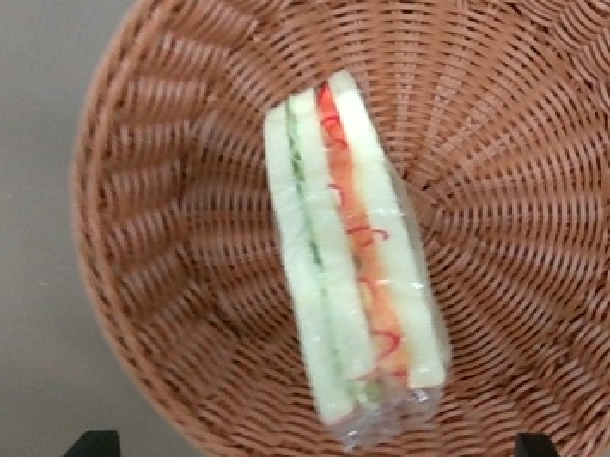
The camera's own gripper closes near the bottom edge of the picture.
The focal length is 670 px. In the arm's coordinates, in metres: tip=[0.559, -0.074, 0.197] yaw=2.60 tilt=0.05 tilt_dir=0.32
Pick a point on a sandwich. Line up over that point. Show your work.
Sandwich: at (354, 258)
Spot straight below the gripper: (345, 326)
Error right in the picture ≈ 0.002 m
Error up in the picture ≈ 0.021 m
Picture right, in the arm's axes = (cos(yaw), sin(yaw)) = (cos(2.60), sin(2.60)) = (-0.857, 0.516)
Picture up, in the arm's axes = (-sin(yaw), cos(yaw)) = (-0.516, -0.857)
Move = error right × picture right + error up × picture up = 0.002 × (-0.857, 0.516) + 0.021 × (-0.516, -0.857) = (-0.013, -0.017) m
Target = tip + move = (0.559, -0.074) + (-0.013, -0.017) = (0.546, -0.091) m
Length of the move = √((-0.013)² + (-0.017)²) = 0.021 m
Lined up to begin with (within 0.02 m)? 0.021 ≥ 0.02, so no
